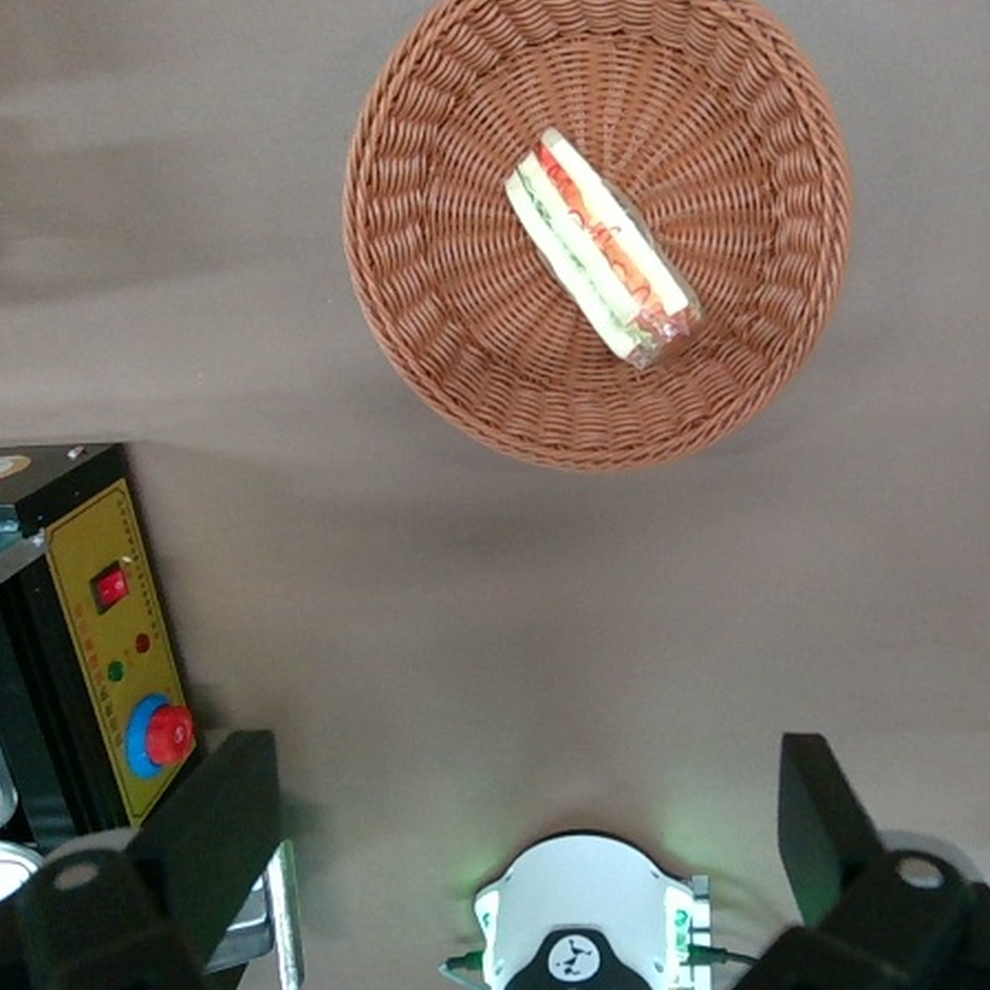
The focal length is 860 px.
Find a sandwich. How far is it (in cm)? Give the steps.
Pixel: (600, 245)
Edge pixels: (558, 277), (632, 221)
Span in the image = √((632 - 558)² + (277 - 221)²) = 93 px
Real span ≈ 4.9 cm
Distance = focal length · real span / span in the image = 860 · 4.9 / 93 = 45.3 cm
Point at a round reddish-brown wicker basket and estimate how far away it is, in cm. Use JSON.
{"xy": [439, 309], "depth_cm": 55.0}
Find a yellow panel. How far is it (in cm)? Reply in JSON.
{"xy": [109, 640], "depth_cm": 57.3}
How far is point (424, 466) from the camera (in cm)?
60.5
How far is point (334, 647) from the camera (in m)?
0.660
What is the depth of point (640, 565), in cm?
62.8
